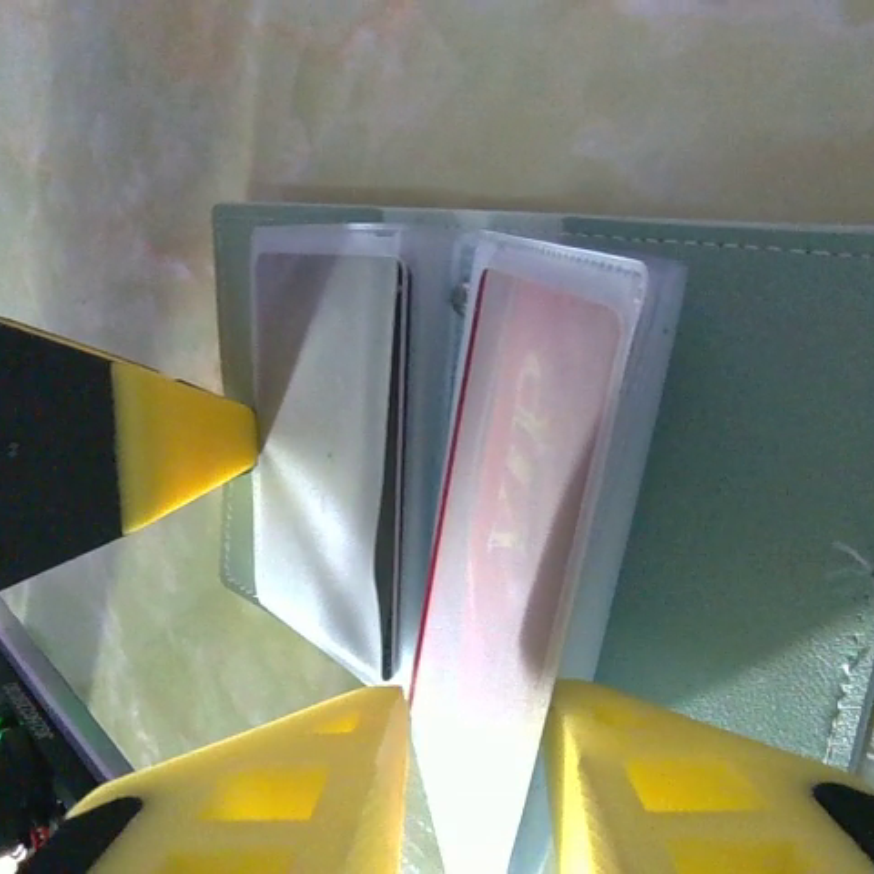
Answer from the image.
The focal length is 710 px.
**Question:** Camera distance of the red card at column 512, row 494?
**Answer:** 0.107 metres

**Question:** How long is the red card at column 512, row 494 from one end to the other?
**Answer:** 0.084 metres

